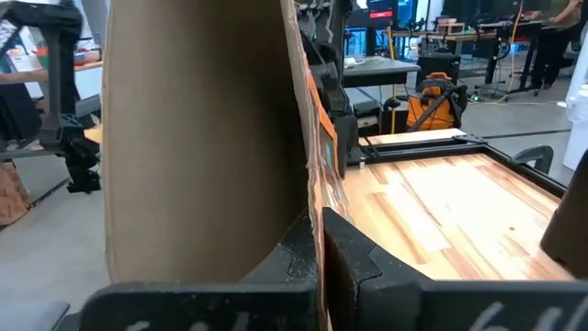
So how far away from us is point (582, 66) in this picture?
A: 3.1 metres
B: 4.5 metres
A
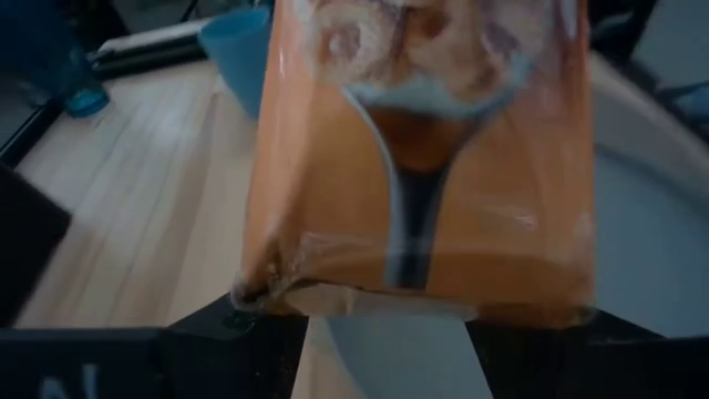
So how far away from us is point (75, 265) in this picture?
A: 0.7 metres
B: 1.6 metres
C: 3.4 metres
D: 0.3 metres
D
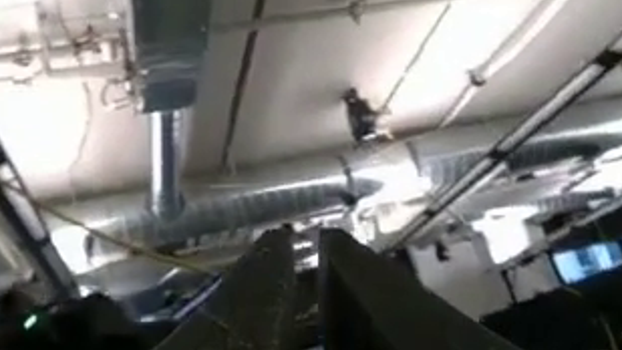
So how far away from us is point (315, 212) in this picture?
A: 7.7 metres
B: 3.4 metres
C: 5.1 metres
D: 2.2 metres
C
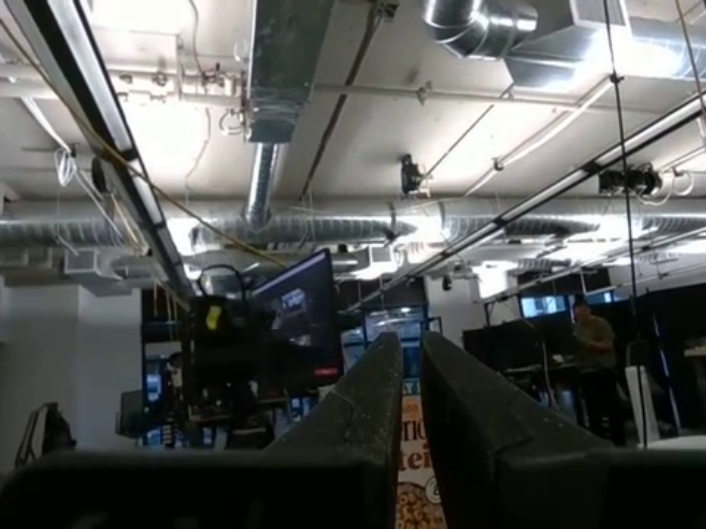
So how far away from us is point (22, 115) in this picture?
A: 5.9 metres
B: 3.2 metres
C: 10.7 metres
B
